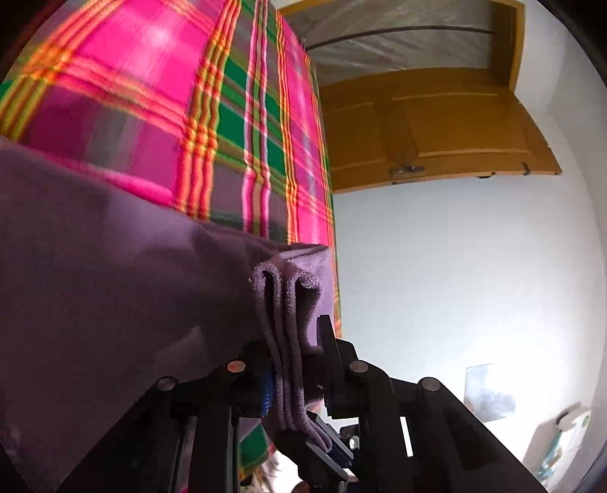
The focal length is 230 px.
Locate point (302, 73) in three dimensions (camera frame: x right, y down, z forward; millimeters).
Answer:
(3, -398, 383)

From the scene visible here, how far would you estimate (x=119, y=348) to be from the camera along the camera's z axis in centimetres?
7.9

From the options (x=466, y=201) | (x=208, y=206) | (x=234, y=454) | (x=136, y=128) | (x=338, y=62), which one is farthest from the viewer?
(x=338, y=62)

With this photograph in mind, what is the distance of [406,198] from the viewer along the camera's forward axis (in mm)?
1171

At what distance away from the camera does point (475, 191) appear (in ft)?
3.333

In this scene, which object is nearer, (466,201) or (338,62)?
(466,201)

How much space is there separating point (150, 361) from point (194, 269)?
61 mm

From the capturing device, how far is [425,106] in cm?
109.5

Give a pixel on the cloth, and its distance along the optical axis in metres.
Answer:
(114, 303), 0.082 metres

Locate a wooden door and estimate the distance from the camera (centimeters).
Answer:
[436,124], 104.1 centimeters

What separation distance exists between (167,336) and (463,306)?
1.348 meters

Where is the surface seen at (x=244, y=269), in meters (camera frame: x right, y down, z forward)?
(-0.042, 0.006, 0.167)

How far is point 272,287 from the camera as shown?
0.097 metres

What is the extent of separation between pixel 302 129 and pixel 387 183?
918 mm

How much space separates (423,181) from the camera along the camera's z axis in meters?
1.132

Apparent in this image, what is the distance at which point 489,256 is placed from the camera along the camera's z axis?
3.232ft

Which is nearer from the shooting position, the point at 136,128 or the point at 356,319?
the point at 136,128

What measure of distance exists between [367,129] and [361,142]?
11.5 cm

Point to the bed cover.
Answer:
[152, 95]

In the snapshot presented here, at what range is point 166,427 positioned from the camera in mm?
49
